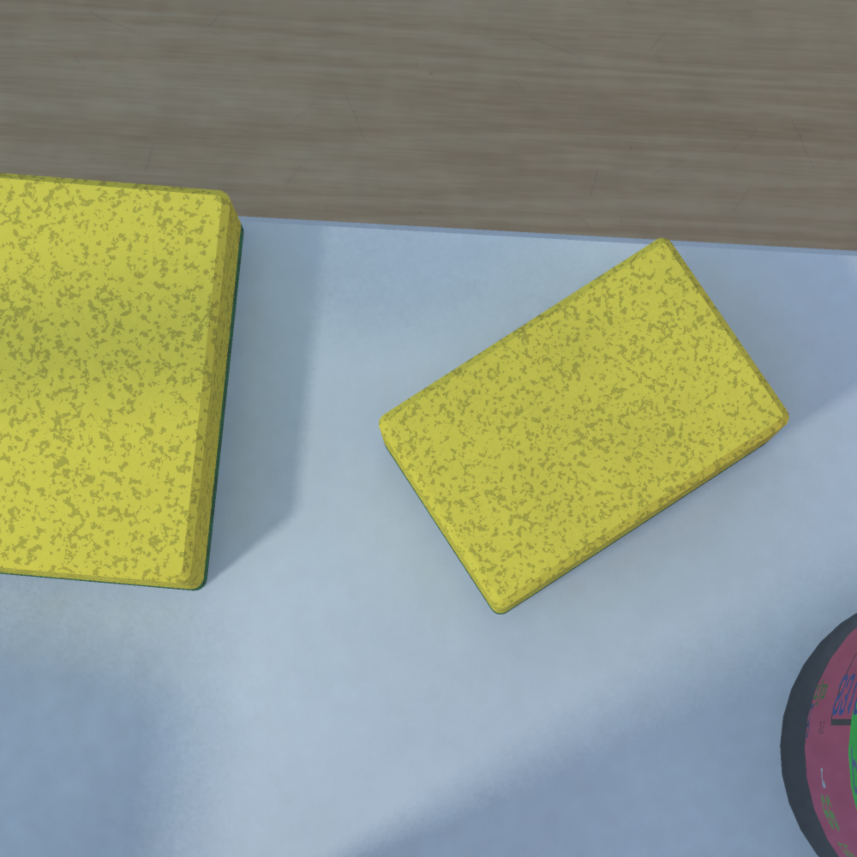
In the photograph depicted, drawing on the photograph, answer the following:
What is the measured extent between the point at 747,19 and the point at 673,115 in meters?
0.081

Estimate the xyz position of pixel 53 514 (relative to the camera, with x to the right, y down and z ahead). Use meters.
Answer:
(-0.097, 0.022, 0.499)

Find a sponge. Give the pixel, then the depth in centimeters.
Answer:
(582,425), 49.8 centimeters

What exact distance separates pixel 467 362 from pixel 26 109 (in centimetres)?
81.3

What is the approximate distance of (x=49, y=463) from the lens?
50.1 centimetres

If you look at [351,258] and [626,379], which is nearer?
[626,379]

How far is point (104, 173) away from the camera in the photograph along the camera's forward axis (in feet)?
4.060

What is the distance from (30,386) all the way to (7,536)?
4.0 centimetres

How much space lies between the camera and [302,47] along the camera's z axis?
1247mm

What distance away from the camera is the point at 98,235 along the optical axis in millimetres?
510

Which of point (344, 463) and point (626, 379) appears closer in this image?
point (626, 379)

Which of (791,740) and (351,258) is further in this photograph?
(351,258)

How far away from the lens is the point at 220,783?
521 millimetres

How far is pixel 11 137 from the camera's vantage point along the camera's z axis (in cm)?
124.3

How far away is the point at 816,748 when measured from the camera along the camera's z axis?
464 millimetres

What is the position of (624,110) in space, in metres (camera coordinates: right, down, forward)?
(0.126, -0.204, 1.236)

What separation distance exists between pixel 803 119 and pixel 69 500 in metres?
0.834

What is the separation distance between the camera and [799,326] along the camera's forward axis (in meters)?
0.537
